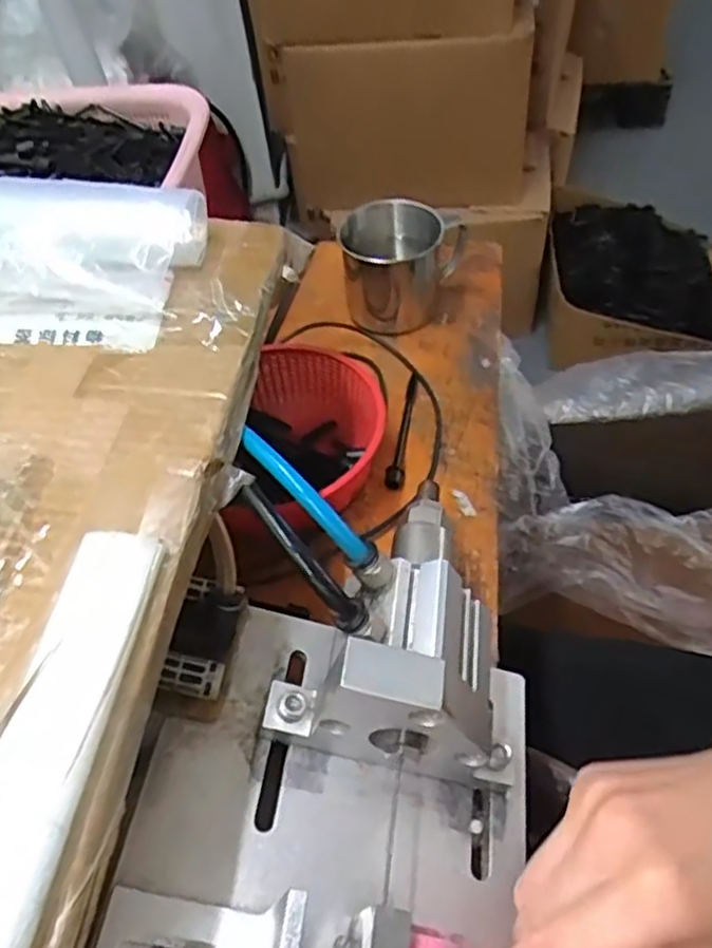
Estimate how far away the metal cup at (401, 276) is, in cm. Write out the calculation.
Edge pixels: (399, 198), (399, 335)
True size: about 9.9 cm
Size in pixels = 335 - 198 = 137 px
Focal length: about 720 px
Depth = focal length * true size / size in pixels = 720 * 9.9 / 137 = 52.0 cm
